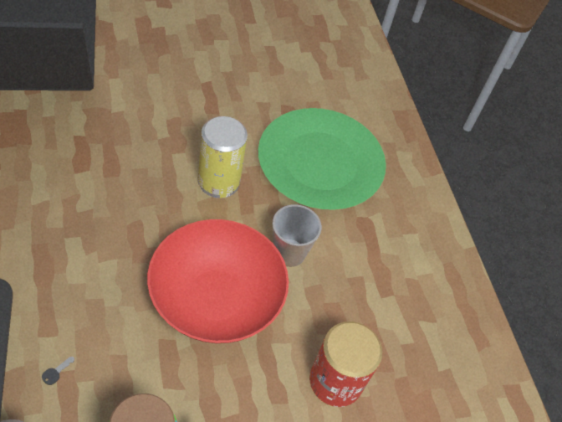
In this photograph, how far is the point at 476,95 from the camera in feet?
8.496

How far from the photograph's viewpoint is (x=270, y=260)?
105.0 centimetres

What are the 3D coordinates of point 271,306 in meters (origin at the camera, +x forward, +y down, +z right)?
(1.018, 0.131, -0.013)

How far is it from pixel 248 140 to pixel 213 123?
0.158 m

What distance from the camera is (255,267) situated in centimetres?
106.2

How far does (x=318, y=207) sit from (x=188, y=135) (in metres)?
0.248

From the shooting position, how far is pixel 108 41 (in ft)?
4.274

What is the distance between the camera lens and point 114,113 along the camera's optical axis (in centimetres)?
121.1

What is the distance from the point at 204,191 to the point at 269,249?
15.9 centimetres

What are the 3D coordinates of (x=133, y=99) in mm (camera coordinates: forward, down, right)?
(1234, -187, -247)

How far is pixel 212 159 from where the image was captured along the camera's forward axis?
1.066 meters

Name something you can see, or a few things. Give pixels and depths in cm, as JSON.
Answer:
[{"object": "can", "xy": [222, 156], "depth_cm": 105.6}, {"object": "bowl", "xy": [217, 280], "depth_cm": 105.5}, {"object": "key", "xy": [55, 372], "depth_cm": 94.7}, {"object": "cup", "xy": [295, 231], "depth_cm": 109.9}]

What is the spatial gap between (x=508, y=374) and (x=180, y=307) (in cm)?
47.0

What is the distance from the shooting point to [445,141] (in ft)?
8.005

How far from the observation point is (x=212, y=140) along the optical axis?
1.049 metres
